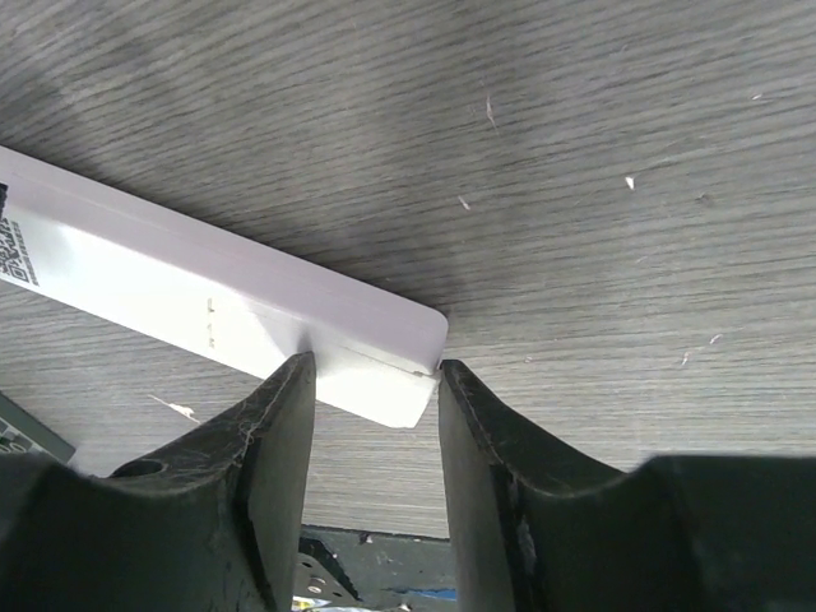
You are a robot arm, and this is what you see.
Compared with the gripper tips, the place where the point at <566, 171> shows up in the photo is higher.
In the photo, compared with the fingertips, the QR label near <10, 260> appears higher.
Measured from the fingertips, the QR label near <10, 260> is 106 millimeters away.
